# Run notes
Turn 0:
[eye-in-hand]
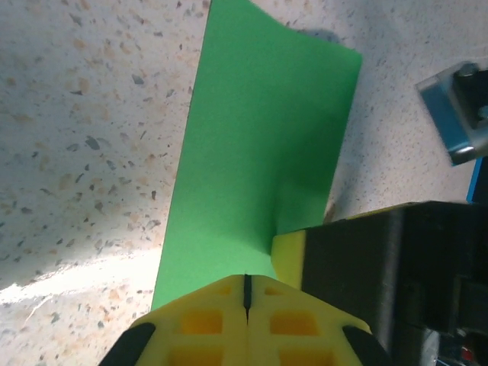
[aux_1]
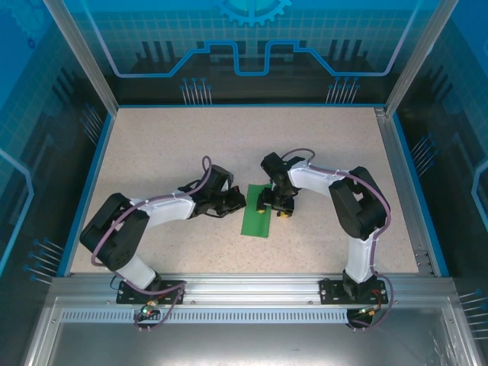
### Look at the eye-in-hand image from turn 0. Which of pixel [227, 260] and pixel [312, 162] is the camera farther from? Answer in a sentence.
Pixel [312, 162] lies farther out.

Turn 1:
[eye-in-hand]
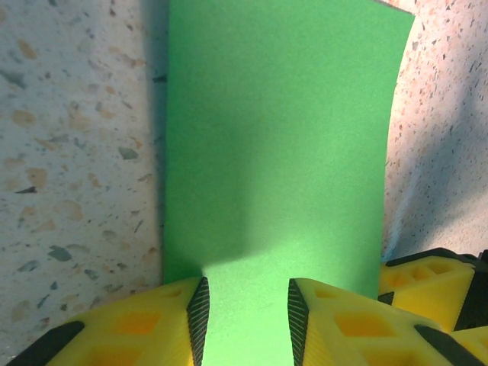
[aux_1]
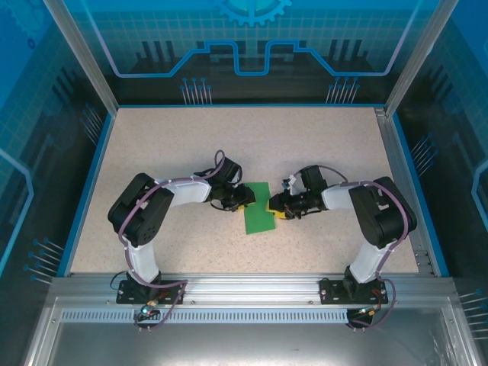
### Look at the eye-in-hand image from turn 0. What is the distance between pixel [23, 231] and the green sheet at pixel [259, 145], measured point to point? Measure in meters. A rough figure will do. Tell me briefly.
Around 0.10 m.

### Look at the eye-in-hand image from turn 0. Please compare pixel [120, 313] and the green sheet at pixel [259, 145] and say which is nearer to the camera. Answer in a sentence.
I'd say pixel [120, 313].

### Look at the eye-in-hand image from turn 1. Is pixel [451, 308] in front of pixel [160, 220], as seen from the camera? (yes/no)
No

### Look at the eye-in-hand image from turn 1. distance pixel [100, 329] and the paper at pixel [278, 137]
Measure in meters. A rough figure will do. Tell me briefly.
About 0.07 m apart.

